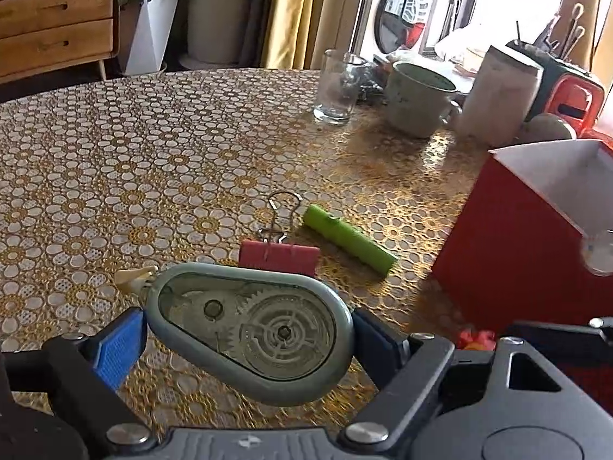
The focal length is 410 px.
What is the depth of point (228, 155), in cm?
38.2
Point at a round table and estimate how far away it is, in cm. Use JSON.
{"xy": [34, 191], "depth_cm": 30.5}
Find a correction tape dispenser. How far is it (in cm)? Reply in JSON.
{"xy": [252, 333], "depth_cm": 13.3}
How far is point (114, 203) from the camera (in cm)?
30.7
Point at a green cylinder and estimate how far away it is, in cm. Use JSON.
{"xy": [349, 239], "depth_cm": 29.2}
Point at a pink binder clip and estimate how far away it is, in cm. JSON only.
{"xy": [280, 256], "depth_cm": 25.5}
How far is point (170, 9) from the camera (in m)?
1.533
